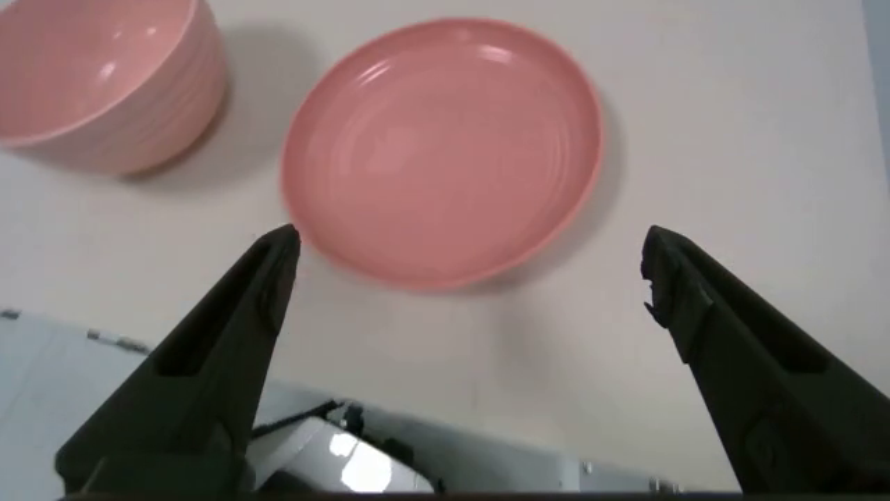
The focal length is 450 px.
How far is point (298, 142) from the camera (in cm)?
25.3
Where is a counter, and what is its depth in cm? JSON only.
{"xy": [737, 167], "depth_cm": 21.0}
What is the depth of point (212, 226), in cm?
25.8
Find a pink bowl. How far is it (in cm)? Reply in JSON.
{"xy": [98, 70], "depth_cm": 29.8}
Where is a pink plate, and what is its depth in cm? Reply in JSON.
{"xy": [445, 146], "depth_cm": 24.8}
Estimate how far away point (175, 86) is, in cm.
23.2
